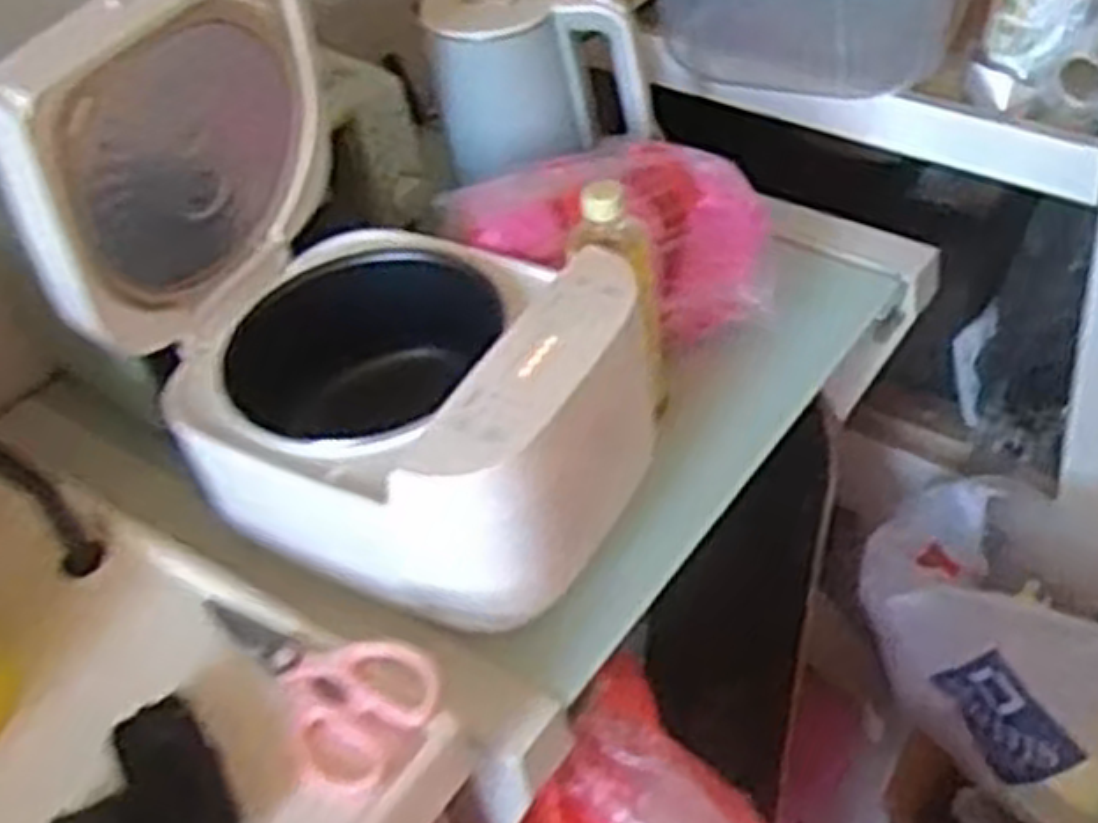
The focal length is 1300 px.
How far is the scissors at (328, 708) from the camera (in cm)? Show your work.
Opposite edges: (215, 621), (438, 671)
Actual size across the line of sight ≈ 13.8 cm
Apparent size = sqrt((438 - 215)^2 + (671 - 621)^2) = 229 px
Depth = focal length * actual size / apparent size = 1300 * 13.8 / 229 = 78.3 cm
